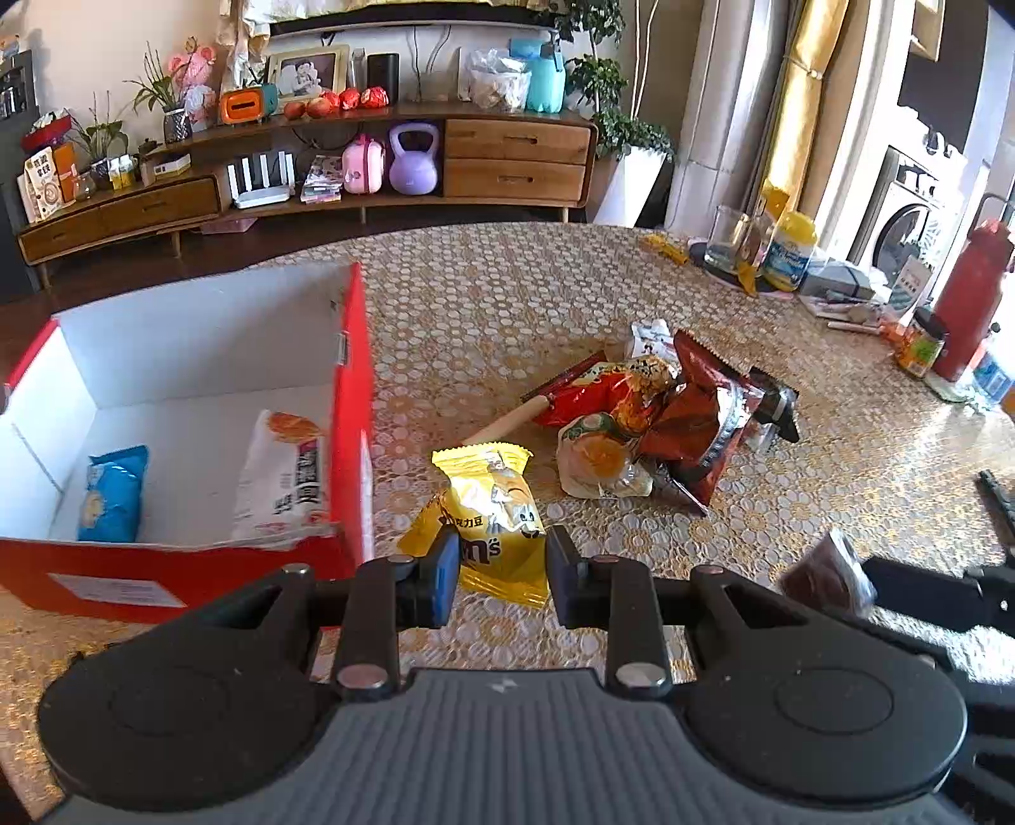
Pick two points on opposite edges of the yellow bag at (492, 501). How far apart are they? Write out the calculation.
Real span ≈ 4.9 cm
Endpoints: (467, 587), (510, 444)
Span in the image = √((510 − 467)² + (587 − 444)²) = 149 px
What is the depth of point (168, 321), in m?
0.285
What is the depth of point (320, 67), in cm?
132.2
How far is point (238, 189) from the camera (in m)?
1.425
